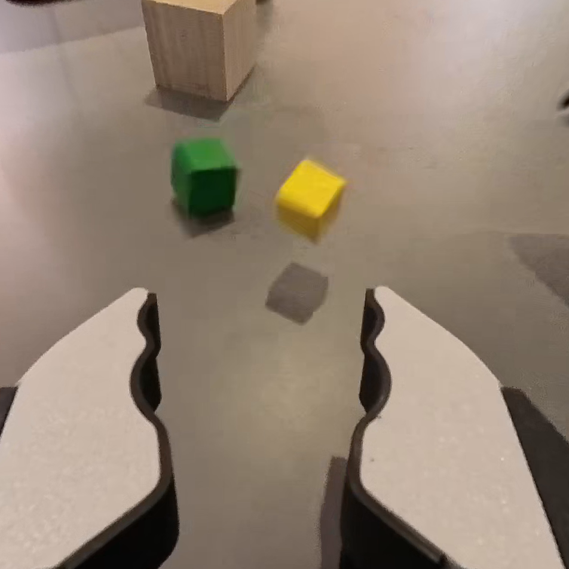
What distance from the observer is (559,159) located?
0.945 ft

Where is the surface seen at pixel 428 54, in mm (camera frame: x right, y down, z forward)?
(98, -157, 357)

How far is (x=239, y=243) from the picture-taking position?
237 millimetres

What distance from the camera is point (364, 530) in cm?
6.9

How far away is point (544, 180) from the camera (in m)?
0.276

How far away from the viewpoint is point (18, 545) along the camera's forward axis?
0.195ft

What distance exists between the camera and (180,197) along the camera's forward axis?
24.4 centimetres

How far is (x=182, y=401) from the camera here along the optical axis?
0.604 ft

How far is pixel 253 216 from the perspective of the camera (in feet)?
0.818

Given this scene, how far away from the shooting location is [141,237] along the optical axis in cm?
23.7
